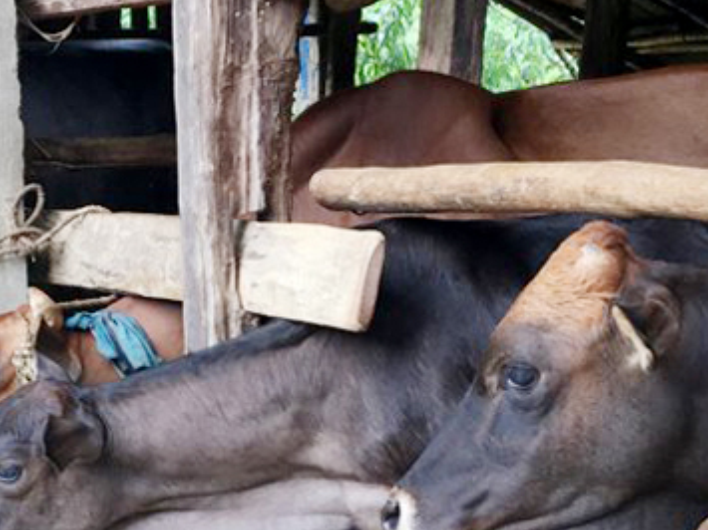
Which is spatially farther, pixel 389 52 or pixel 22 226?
pixel 389 52

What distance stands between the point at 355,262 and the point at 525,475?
491 millimetres

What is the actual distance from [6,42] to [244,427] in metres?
1.15

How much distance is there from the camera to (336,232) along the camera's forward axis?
3050 millimetres

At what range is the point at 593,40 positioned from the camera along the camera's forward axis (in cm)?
717

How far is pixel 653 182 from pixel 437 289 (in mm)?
1053

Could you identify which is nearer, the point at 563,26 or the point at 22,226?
the point at 22,226

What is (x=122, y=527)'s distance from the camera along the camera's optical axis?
3400 mm

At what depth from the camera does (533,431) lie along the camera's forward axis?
2910mm

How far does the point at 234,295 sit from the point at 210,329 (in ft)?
0.31

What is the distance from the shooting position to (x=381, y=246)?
2.96 m

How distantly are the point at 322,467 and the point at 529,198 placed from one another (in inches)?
37.1

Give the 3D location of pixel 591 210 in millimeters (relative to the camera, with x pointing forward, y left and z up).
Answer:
(2622, -372, 84)

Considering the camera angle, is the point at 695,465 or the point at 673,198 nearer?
the point at 673,198

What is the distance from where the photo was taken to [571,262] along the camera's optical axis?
118 inches

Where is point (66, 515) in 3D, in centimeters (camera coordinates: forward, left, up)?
(330, 60, -52)

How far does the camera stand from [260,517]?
3370mm

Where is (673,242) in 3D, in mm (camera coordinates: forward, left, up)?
(3500, -666, 44)

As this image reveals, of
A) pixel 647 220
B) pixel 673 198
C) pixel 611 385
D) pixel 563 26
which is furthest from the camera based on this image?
pixel 563 26

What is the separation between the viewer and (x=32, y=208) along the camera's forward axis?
4062mm

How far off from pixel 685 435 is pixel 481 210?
58 cm

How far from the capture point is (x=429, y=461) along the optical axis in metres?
2.99

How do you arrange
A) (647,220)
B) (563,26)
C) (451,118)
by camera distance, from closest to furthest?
(647,220) < (451,118) < (563,26)
